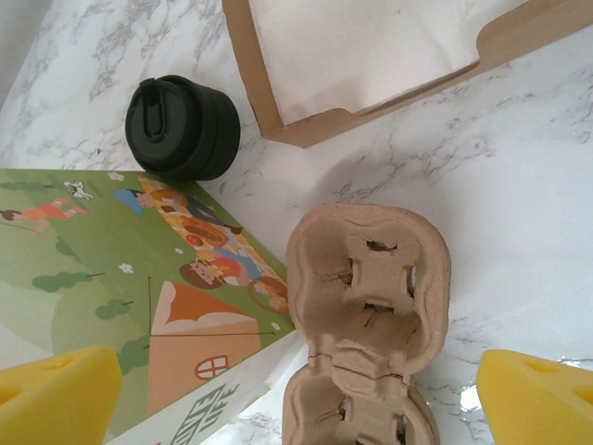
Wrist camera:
Which is horizontally closer to the image's right edge, the brown pulp cup carrier at <365, 286> or the squat black cylinder at <181, 128>? the brown pulp cup carrier
If I stand where the camera is, which way do I move my hand to go from the squat black cylinder at <181, 128> to the brown pulp cup carrier at <365, 286>, left or right? right
